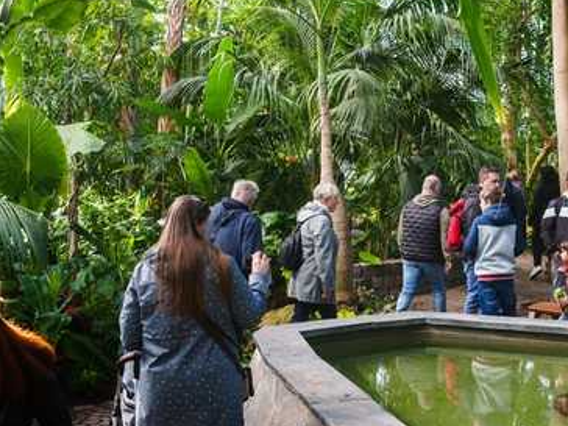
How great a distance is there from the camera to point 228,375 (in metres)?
3.67

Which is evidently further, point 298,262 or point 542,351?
point 298,262

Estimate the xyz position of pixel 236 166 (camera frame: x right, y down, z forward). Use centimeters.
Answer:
(-56, -56, 1163)

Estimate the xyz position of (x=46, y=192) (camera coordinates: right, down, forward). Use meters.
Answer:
(-1.79, -0.15, 7.52)

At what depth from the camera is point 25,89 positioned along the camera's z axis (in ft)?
37.0

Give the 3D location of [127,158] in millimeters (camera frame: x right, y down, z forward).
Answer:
(-1684, -591, 10704)

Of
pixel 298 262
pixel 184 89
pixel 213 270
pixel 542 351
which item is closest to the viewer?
pixel 213 270

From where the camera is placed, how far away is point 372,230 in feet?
39.7

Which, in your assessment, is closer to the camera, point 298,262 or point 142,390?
point 142,390

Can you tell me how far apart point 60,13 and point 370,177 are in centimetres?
464

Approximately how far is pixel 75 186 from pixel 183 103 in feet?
11.8

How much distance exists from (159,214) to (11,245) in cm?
603

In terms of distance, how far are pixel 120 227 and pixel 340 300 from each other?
2.36 m

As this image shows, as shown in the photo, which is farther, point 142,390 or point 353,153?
point 353,153

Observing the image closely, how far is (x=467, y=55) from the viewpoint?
11.3 m

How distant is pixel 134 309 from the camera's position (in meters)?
3.84

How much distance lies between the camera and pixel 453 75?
11980mm

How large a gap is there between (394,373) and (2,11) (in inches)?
165

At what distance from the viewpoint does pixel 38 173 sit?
24.0 ft

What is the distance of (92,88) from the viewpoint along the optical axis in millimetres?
11578

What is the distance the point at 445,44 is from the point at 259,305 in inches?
309

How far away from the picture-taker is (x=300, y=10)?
10.4 metres

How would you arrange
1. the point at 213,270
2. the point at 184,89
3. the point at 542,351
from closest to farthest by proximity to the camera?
the point at 213,270 → the point at 542,351 → the point at 184,89
